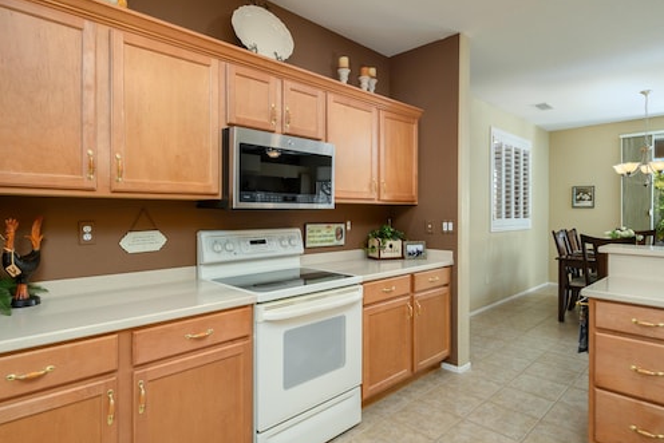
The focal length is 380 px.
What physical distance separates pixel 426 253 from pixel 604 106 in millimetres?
3927

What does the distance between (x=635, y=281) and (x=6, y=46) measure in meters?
3.25

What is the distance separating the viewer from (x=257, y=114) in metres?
2.16

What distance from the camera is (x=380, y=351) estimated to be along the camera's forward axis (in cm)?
257

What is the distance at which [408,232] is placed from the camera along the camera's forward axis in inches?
136

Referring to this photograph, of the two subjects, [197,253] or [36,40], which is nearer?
[36,40]

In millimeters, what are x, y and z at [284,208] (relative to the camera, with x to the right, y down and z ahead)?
(-298, -86, 2283)

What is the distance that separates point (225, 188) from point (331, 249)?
1257 millimetres

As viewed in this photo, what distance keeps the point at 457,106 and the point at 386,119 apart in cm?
59

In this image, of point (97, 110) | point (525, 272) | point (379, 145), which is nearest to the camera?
point (97, 110)

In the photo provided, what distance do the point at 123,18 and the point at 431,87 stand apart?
8.06 ft

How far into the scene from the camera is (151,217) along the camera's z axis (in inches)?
79.5

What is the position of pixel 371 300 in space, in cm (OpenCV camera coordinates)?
(25, 51, 248)

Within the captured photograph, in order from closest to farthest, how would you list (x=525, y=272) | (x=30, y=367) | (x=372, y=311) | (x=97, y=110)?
(x=30, y=367) < (x=97, y=110) < (x=372, y=311) < (x=525, y=272)

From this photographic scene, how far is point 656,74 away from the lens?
4.03m

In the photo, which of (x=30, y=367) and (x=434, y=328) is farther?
(x=434, y=328)

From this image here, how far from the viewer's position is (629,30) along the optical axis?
9.96ft

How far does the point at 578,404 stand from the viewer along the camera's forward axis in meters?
2.73

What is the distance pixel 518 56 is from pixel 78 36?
3582mm

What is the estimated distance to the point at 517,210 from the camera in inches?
227

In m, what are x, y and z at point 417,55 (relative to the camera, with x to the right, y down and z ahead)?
(0.75, -1.49, 3.35)

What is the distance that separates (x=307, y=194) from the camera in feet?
7.96

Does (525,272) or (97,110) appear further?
(525,272)
